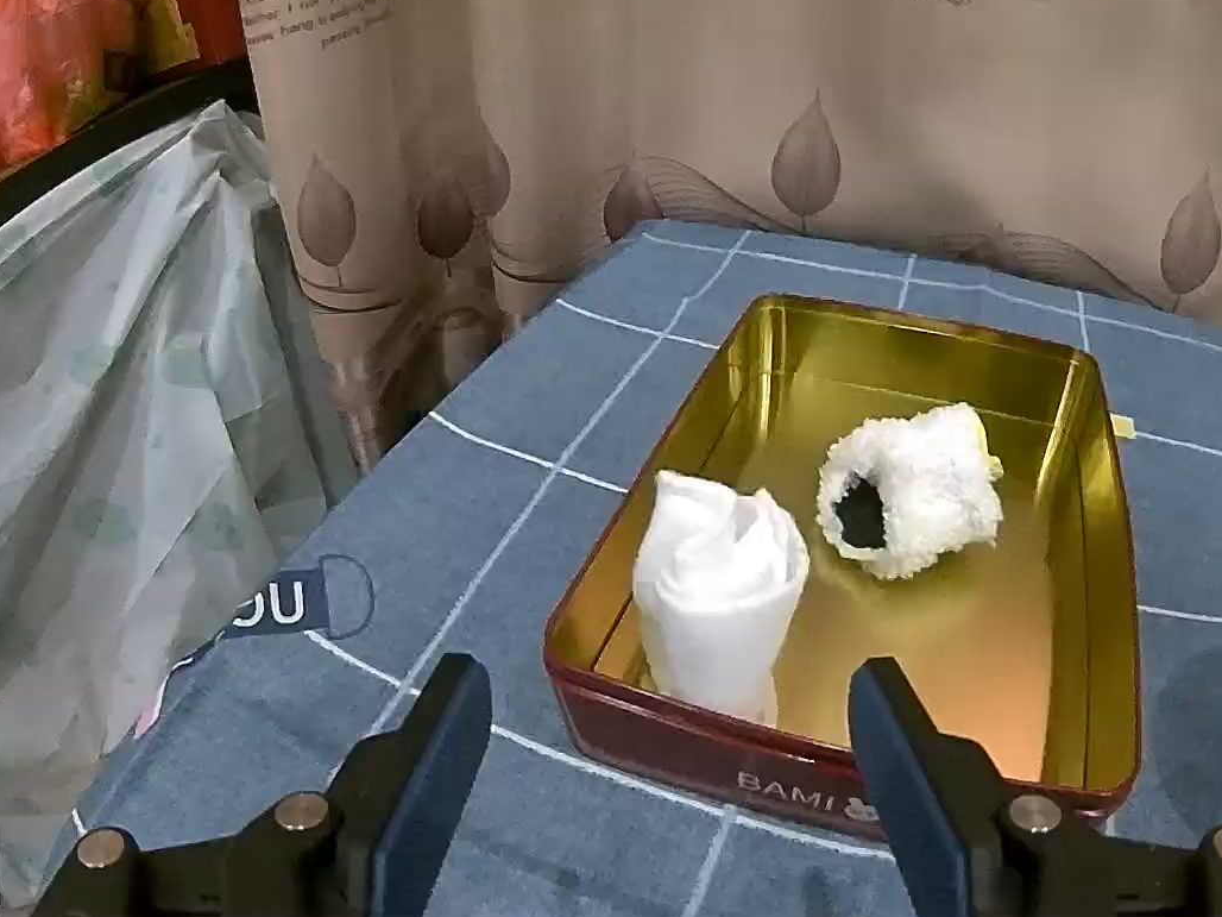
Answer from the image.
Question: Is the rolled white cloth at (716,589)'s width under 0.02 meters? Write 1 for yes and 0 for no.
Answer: 0

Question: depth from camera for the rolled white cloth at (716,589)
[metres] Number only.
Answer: 0.181

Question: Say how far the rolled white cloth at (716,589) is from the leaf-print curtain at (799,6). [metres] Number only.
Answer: 0.406

